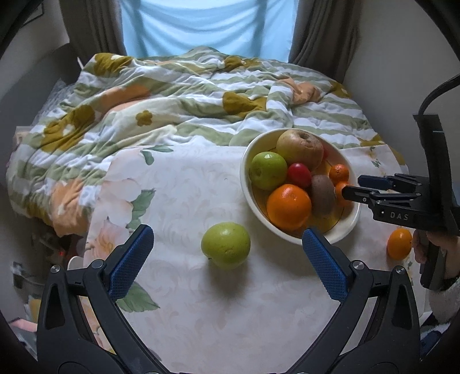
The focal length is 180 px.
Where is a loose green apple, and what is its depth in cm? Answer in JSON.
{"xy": [226, 244], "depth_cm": 16.9}
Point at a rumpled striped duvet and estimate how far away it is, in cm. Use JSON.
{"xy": [172, 109], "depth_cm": 59.6}
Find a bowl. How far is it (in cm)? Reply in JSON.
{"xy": [247, 184], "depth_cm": 23.1}
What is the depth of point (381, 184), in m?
0.18
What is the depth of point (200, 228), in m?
0.23
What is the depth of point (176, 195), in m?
0.25
